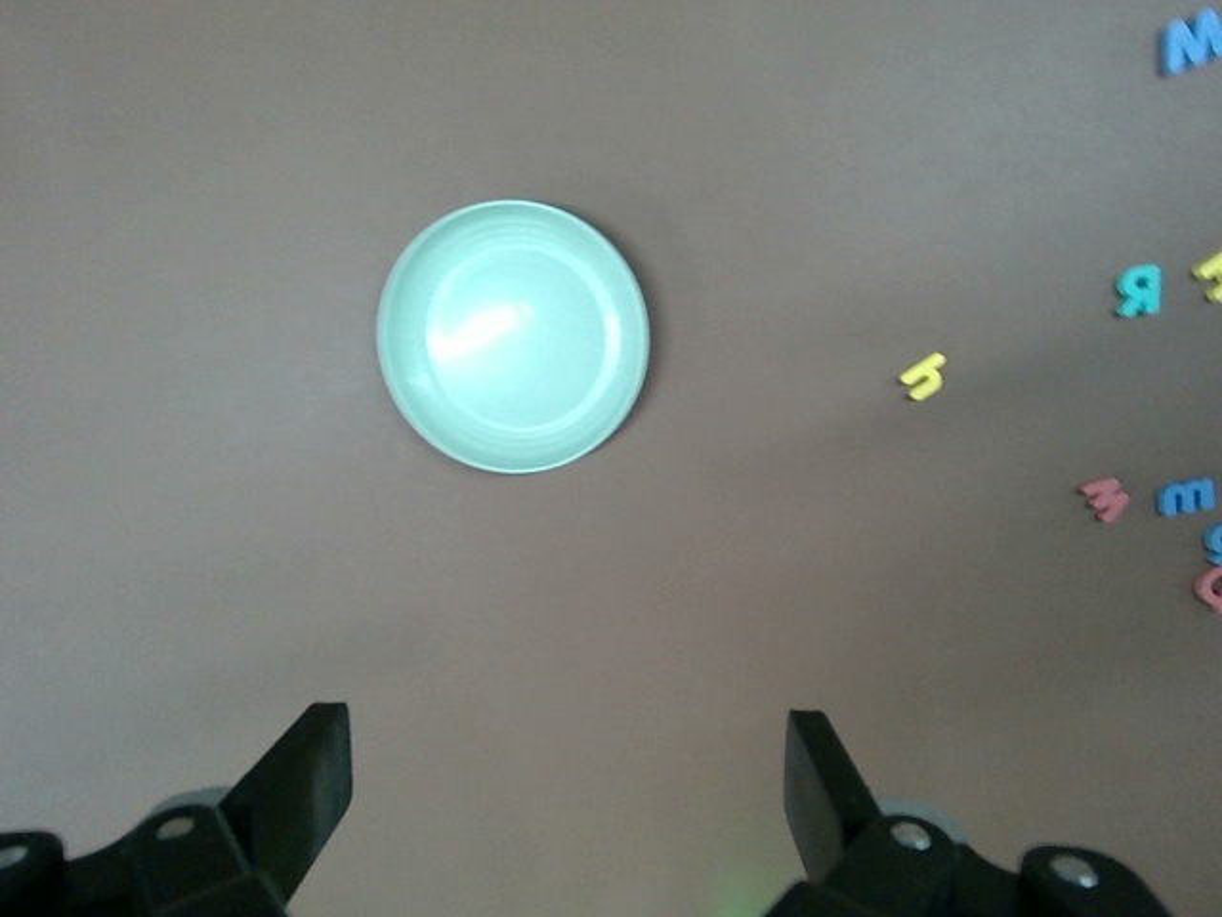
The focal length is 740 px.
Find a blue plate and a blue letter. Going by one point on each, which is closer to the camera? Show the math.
Blue plate: pixel (510, 316), depth ≈ 56.3 cm
Blue letter: pixel (1190, 46), depth ≈ 51.1 cm
Compare the depths: 51.1 < 56.3
Closer: blue letter
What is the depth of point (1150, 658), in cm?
60.2
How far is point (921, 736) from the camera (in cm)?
62.5
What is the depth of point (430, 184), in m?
0.554
